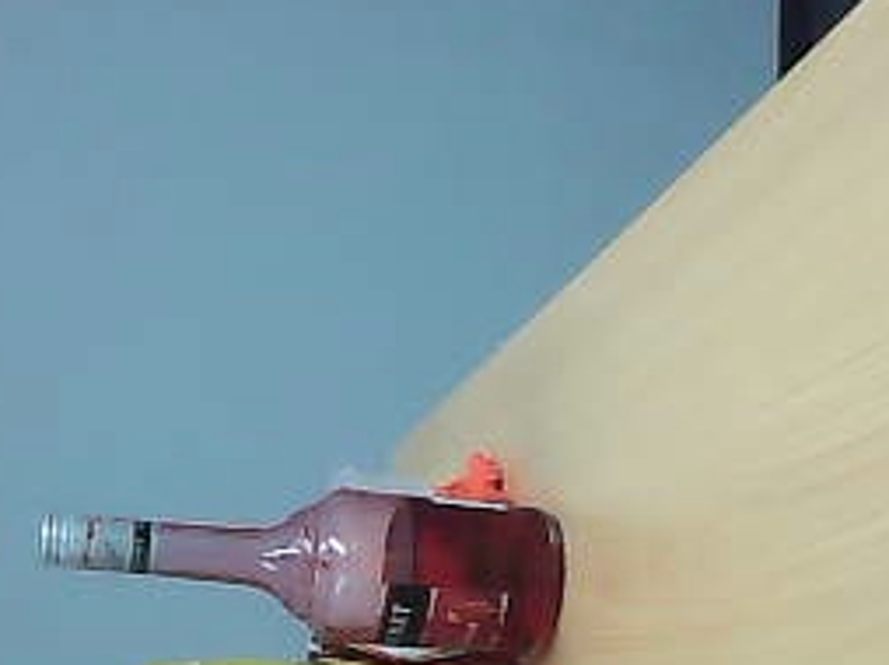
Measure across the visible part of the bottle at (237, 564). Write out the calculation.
Real size ≈ 28.3 cm
Edge pixels: (45, 548), (561, 591)
Apparent size = √((561 − 45)² + (591 − 548)²) = 518 px
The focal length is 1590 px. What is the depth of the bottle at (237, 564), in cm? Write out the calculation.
Depth = focal length × real size / apparent size = 1590 × 28.3 / 518 = 86.9 cm
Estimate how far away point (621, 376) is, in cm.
85.3
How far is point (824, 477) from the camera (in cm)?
61.3
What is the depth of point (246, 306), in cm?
177.2
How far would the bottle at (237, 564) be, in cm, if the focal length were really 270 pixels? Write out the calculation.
Depth = focal length × real size / apparent size = 270 × 28.3 / 518 = 14.8 cm
